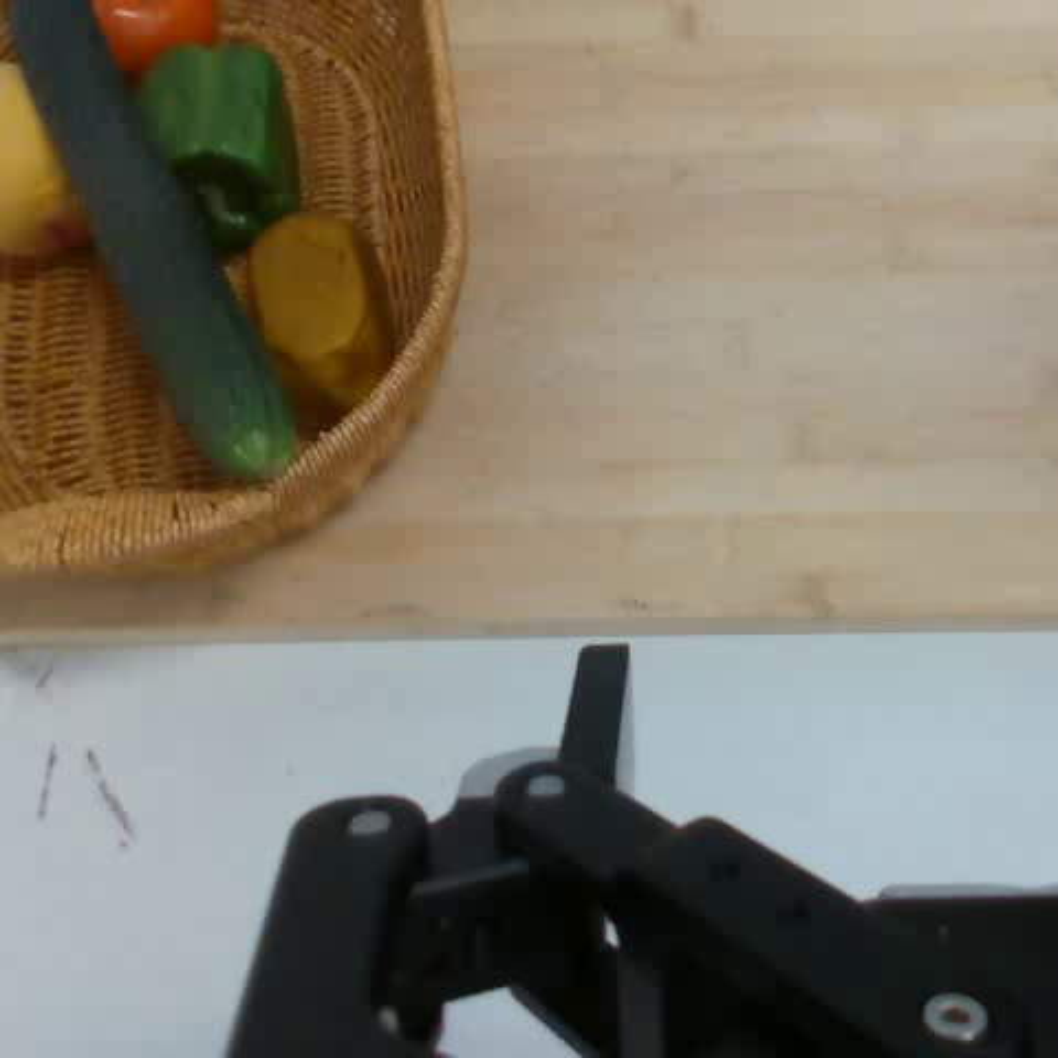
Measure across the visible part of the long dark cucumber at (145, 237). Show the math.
Real span: about 3.9 cm
Edge pixels: (104, 258), (199, 211)
Span in pixels = sqrt((199 - 104)^2 + (258 - 211)^2) = 106 px
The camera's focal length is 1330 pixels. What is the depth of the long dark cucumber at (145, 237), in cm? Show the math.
Distance from the camera = focal length * real span / span in pixels = 1330 * 3.9 / 106 = 48.9 cm
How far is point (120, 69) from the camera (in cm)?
55.2
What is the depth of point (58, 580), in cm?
53.7
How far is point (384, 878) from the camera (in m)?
0.119
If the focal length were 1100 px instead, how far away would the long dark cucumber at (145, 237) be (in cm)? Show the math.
Distance from the camera = focal length * real span / span in pixels = 1100 * 3.9 / 106 = 40.5 cm
